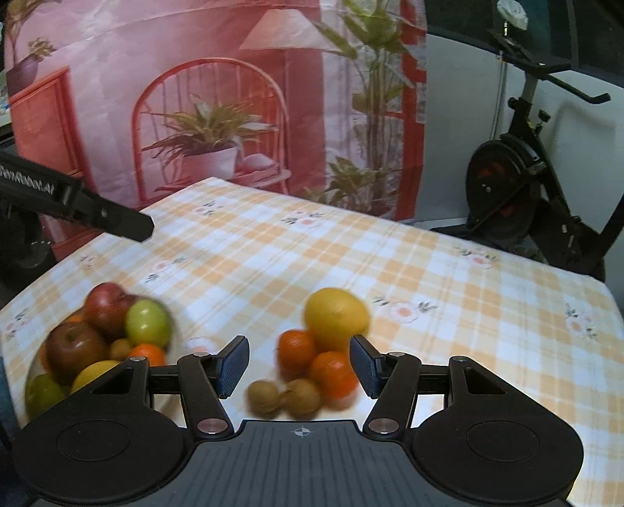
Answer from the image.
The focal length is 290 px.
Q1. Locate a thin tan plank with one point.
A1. Not in the image

Q2. Locate an orange-and-white checked tablecloth and estimate the distance from the camera (cm).
A2. (449, 312), 27.9 centimeters

Q3. Estimate the distance between the camera and the pale bowl. I need it in cm.
A3. Roughly 25.1 centimeters

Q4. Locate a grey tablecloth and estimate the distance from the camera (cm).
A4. Grey tablecloth not found

Q5. Depth-wise, which is further back, the big yellow lemon at (336, 318) or the spot at pixel (186, 351)?
A5. The spot at pixel (186, 351)

